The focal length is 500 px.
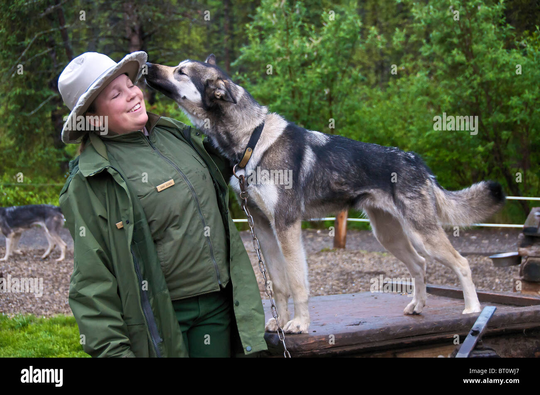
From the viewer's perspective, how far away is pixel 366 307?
4.39 m

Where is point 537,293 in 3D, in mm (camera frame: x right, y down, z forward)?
(3193, 1151, 5949)

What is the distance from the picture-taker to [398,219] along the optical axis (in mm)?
3738

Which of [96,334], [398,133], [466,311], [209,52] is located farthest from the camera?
[209,52]

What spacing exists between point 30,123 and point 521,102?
13.6m

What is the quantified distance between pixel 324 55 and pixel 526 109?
15.6 ft

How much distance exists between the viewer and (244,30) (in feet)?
70.0

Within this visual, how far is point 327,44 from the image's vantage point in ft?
40.5

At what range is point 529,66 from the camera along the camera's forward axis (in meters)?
9.97

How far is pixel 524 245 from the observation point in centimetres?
616

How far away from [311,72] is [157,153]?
393 inches

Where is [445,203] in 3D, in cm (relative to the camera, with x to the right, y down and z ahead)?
(140, 5, 396)

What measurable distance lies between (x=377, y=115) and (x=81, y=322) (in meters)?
11.1

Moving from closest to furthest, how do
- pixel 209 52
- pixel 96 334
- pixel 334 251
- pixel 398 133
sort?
1. pixel 96 334
2. pixel 334 251
3. pixel 398 133
4. pixel 209 52

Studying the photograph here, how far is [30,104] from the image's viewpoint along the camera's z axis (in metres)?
15.4

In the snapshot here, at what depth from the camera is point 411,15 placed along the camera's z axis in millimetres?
17578

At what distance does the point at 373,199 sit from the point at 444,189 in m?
0.79

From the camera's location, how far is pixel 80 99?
97.9 inches

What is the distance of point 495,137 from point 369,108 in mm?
3390

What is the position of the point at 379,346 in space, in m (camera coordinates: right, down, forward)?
(0.76, 1.04, 3.47)

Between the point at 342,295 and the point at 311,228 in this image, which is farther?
the point at 311,228

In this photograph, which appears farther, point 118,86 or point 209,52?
point 209,52

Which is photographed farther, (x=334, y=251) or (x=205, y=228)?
(x=334, y=251)
